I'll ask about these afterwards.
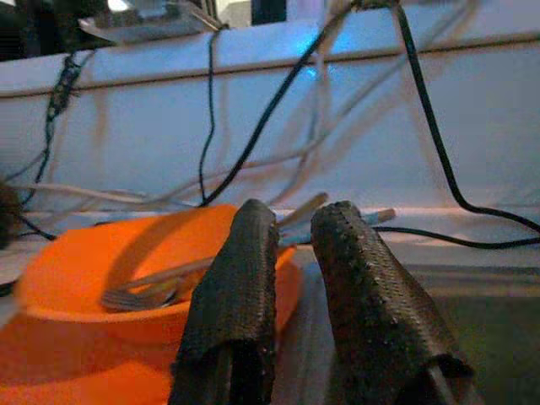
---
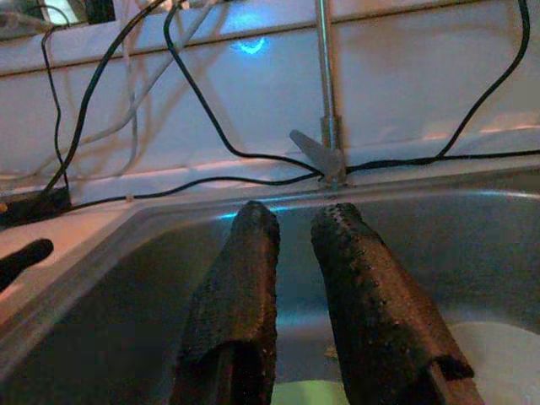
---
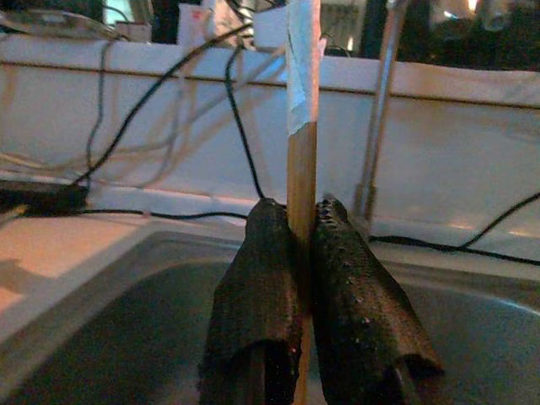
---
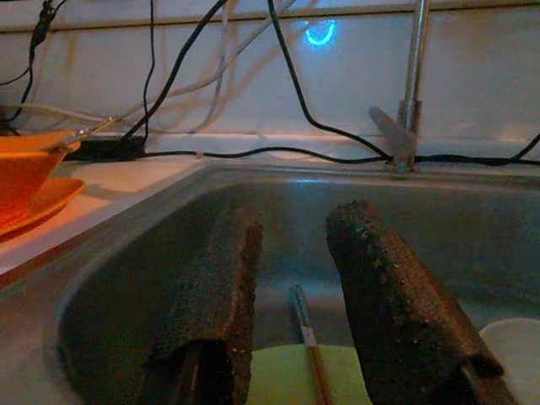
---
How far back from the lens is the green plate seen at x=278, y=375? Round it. The camera is 0.33 meters from the green plate seen at x=278, y=375.
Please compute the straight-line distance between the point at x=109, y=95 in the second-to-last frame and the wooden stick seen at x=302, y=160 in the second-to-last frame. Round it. It's about 0.47 meters.
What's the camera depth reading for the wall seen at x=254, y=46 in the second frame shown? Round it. Depth: 0.44 meters.
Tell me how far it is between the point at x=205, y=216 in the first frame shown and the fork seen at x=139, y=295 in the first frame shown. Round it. Best guess: 0.10 meters.
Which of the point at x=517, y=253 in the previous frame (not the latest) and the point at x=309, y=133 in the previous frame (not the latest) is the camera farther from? The point at x=517, y=253 in the previous frame (not the latest) lies farther out.
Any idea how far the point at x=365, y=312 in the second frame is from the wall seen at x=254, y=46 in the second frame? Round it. Estimated: 0.44 meters.
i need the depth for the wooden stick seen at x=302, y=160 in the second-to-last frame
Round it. It's roughly 0.08 meters from the lens.
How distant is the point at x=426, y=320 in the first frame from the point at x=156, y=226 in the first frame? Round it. About 0.31 meters, straight-line.
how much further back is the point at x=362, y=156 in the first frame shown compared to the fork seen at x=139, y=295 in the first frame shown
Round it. 0.09 meters, approximately.
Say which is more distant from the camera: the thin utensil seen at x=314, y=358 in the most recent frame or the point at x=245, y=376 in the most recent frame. Looks like the thin utensil seen at x=314, y=358 in the most recent frame.
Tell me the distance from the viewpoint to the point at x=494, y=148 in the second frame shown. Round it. Roughly 0.46 meters.
